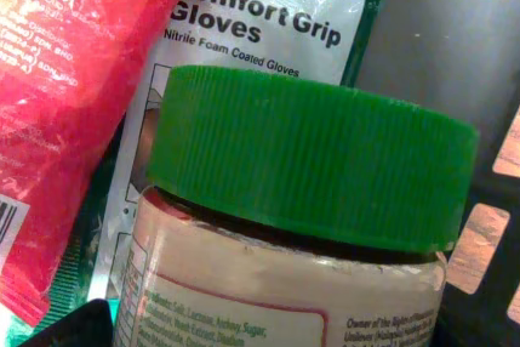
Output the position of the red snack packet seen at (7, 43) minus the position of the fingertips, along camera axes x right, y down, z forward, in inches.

[-2.0, -2.4, -0.6]

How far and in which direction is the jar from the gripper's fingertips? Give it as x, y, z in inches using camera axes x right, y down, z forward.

[0.3, -1.2, -1.5]

